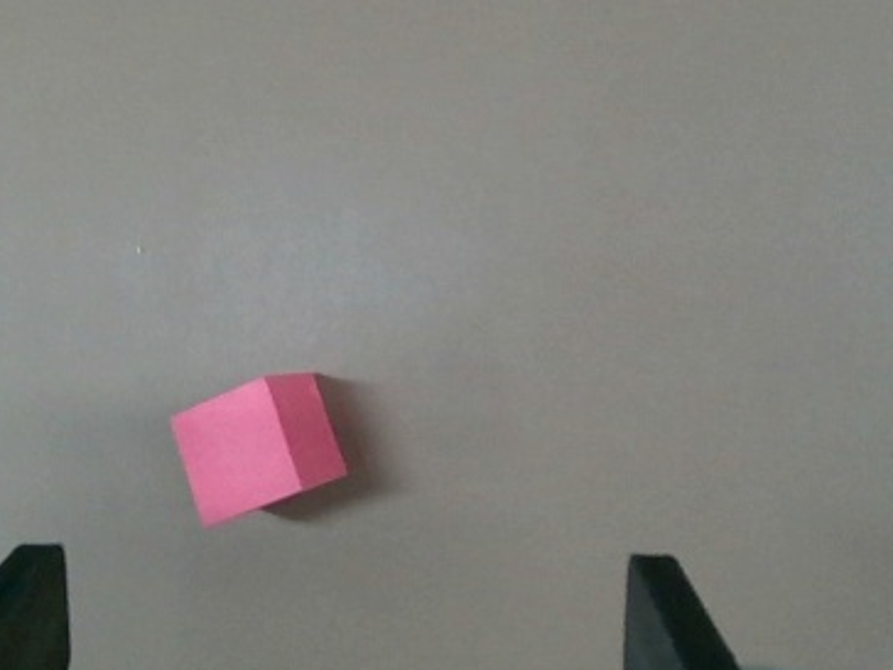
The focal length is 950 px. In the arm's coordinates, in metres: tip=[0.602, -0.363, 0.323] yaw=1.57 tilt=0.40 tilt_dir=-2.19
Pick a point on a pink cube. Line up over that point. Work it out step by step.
Pink cube: at (256, 445)
Going straight down, the gripper lands at: (604, 453)
Offset right in the image ≈ -0.162 m
Offset up in the image ≈ 0.007 m
Image right, in the arm's axes = (cos(yaw), sin(yaw)) = (cos(1.57), sin(1.57)) = (0.001, 1.000)
Image up, in the arm's axes = (-sin(yaw), cos(yaw)) = (-1.000, 0.001)
Move = offset right × image right + offset up × image up = -0.162 × (0.001, 1.000) + 0.007 × (-1.000, 0.001) = (-0.007, -0.162) m
New position = tip + move = (0.602, -0.363) + (-0.007, -0.162) = (0.595, -0.525) m
Distance to move = √((-0.007)² + (-0.162)²) = 0.162 m
Lined up already (within 0.02 m)? 0.162 ≥ 0.02, so no
